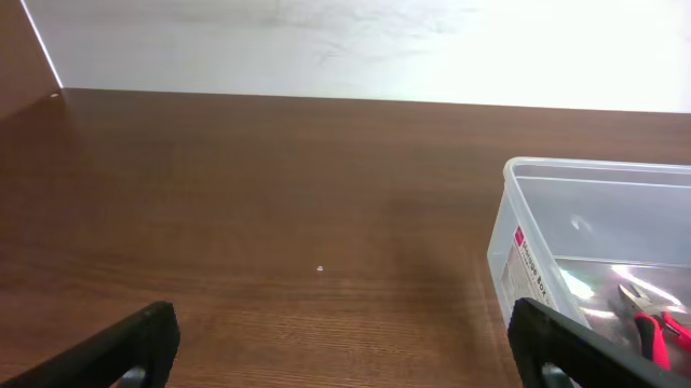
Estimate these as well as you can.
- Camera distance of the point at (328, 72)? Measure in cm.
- It's 58.9 centimeters away.
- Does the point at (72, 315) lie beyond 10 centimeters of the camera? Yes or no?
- Yes.
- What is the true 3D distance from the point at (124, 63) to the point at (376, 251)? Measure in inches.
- Best guess: 22.1 inches.
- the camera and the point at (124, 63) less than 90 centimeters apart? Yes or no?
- Yes.
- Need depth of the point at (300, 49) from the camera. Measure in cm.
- The depth is 56.6 centimeters.
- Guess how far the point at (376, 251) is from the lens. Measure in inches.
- 13.0 inches, roughly.
